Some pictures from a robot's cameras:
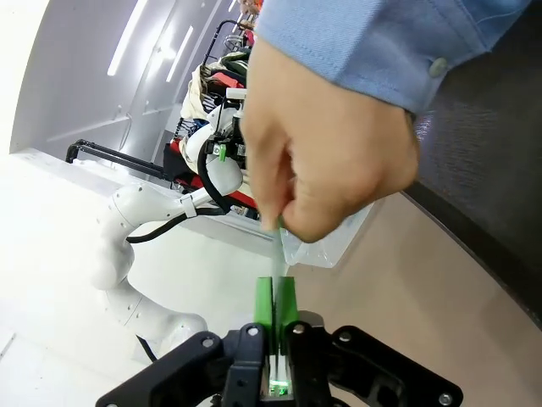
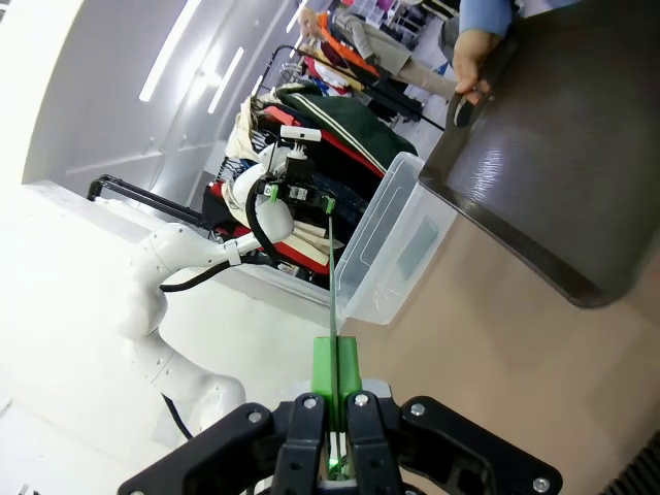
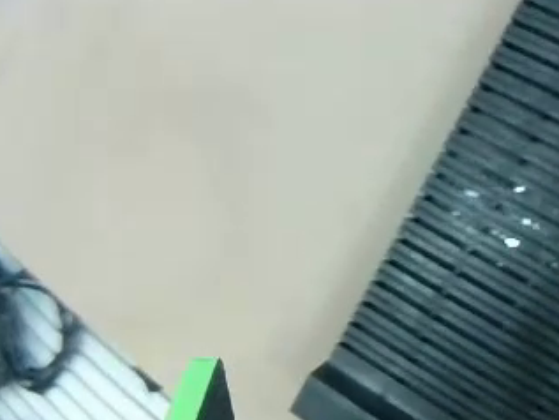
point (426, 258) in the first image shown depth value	15.2 in.
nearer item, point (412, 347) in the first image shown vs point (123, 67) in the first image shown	Point (412, 347) in the first image shown.
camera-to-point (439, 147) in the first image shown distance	16.8 in.
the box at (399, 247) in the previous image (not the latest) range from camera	24.2 in.
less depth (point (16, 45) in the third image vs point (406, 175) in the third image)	Point (406, 175) in the third image.
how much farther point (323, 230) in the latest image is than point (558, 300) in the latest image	3.7 in.
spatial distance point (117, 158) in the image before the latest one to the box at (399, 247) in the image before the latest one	121.4 in.
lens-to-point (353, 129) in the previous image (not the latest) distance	63.8 in.
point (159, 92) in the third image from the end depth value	181.5 in.
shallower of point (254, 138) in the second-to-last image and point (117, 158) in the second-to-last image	Point (254, 138) in the second-to-last image.
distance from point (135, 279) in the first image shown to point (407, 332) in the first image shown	76.9 in.
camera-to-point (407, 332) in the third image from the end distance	14.4 in.
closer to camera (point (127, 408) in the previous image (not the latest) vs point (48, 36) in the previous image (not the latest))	Point (48, 36) in the previous image (not the latest).
